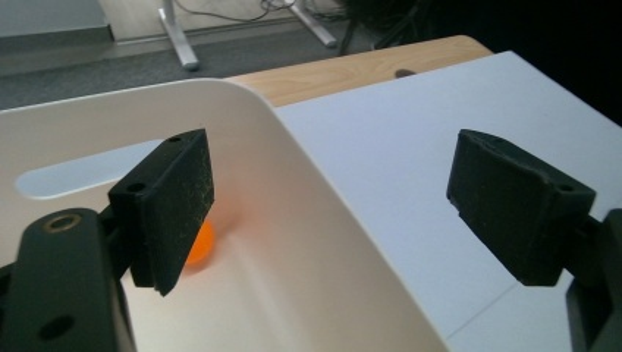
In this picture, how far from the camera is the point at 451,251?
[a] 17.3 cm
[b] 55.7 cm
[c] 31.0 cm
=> [c]
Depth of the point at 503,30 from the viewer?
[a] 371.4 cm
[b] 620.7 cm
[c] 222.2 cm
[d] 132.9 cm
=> [d]
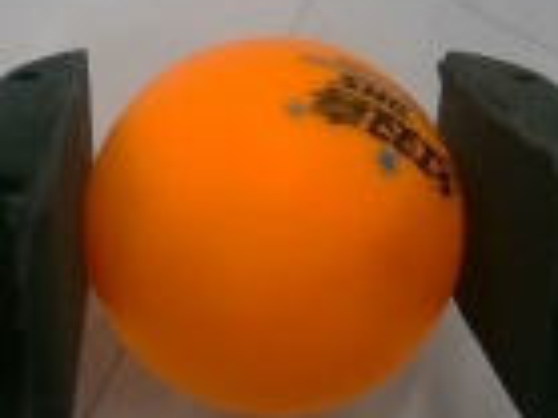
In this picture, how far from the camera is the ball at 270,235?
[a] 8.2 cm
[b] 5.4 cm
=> [a]
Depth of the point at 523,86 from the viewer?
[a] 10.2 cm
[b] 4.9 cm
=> [a]
